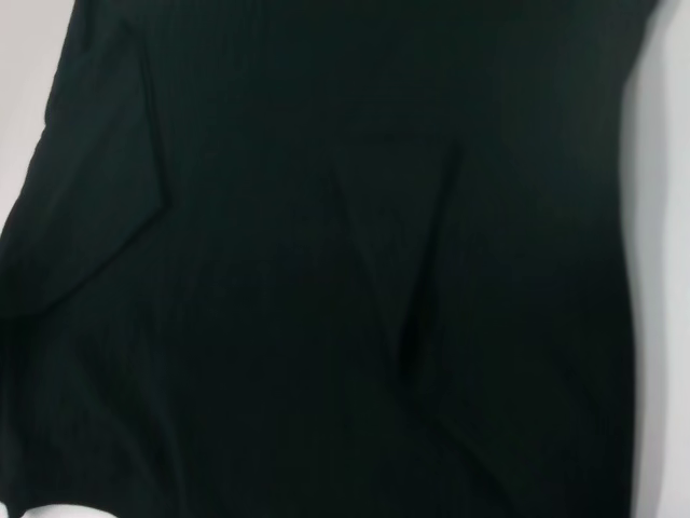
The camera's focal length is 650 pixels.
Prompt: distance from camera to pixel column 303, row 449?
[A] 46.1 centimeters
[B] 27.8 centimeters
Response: B

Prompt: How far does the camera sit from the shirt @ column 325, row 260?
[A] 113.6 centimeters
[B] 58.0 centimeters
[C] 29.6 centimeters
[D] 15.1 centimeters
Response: C

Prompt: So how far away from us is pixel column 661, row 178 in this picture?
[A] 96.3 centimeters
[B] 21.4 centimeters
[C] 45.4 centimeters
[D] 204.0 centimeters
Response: B

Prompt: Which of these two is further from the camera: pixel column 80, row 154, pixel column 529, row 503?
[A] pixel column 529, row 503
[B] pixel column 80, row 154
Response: B

